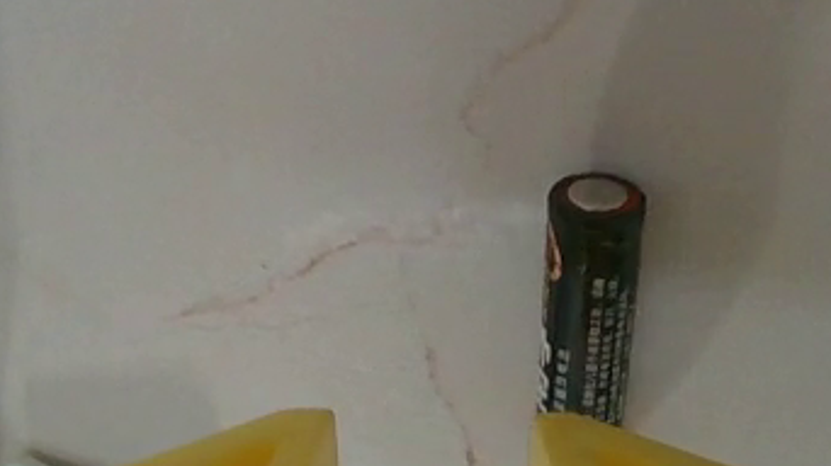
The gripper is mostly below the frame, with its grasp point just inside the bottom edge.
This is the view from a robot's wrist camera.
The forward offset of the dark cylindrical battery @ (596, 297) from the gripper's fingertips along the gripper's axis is 12 mm.
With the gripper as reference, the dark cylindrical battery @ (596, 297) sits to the right.
